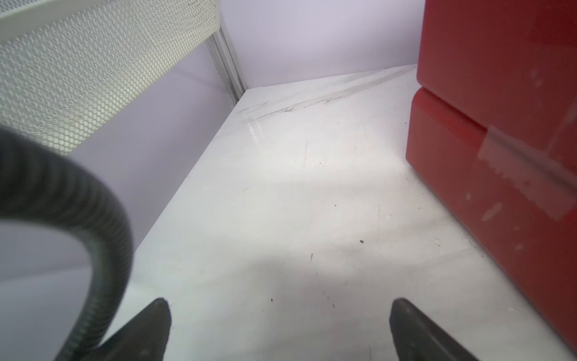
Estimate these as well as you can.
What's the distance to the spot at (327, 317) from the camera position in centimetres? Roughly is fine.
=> around 16 cm
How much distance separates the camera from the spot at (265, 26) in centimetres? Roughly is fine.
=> around 39 cm
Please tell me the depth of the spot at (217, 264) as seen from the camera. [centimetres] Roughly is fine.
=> around 21 cm
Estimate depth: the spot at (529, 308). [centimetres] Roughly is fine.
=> around 14 cm
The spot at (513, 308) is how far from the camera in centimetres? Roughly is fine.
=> around 14 cm
